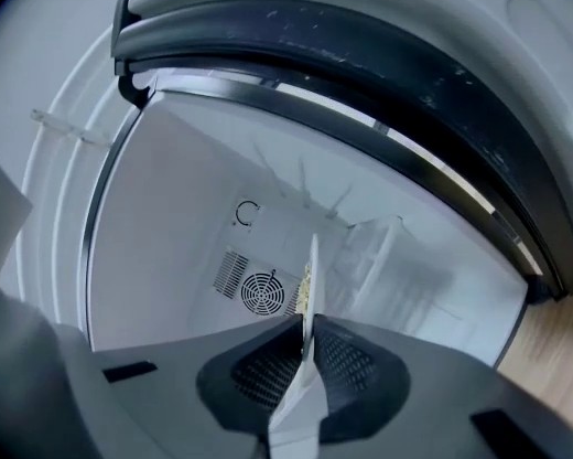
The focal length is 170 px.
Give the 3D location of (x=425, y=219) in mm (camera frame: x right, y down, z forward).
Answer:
(99, -8, 95)

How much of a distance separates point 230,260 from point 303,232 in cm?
14.6

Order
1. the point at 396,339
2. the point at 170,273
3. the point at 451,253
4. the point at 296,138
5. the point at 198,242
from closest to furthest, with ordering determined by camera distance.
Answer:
the point at 396,339 → the point at 296,138 → the point at 451,253 → the point at 170,273 → the point at 198,242

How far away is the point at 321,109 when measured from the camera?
3.46 inches

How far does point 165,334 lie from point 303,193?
0.357 metres

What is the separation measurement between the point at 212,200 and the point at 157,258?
118 mm

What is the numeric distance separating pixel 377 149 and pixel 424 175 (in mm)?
35

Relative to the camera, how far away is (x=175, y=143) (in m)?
0.145

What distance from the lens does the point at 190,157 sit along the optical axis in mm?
171

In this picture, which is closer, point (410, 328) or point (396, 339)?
point (396, 339)

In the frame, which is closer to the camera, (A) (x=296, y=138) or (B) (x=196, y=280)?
(A) (x=296, y=138)

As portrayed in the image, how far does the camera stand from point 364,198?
121 millimetres

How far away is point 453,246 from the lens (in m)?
0.100

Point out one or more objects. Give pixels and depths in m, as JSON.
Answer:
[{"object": "round vent grille", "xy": [261, 294], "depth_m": 0.290}]

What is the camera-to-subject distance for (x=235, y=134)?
0.121 m

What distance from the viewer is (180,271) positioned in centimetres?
25.7

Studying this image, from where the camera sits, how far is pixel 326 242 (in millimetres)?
284

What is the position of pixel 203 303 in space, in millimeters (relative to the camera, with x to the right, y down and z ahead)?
(-172, 149, 310)
